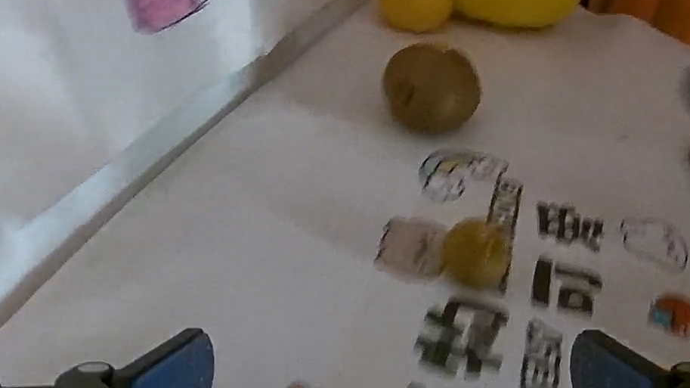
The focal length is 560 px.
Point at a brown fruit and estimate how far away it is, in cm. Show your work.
Pixel: (431, 85)
Edge pixels: (388, 102), (476, 73)
Size in pixels = √((476 − 388)² + (102 − 73)²) = 93 px
Physical size ≈ 5.4 cm
Depth = focal length × physical size ÷ size in pixels = 560 × 5.4 ÷ 93 = 32.5 cm
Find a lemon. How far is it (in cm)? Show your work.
Pixel: (414, 0)
Edge pixels: (379, 0), (453, 0)
Size in pixels = 453 − 379 = 74 px
Physical size ≈ 6.2 cm
Depth = focal length × physical size ÷ size in pixels = 560 × 6.2 ÷ 74 = 46.9 cm
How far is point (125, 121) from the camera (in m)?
0.212
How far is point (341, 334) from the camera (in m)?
0.207
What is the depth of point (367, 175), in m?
0.291
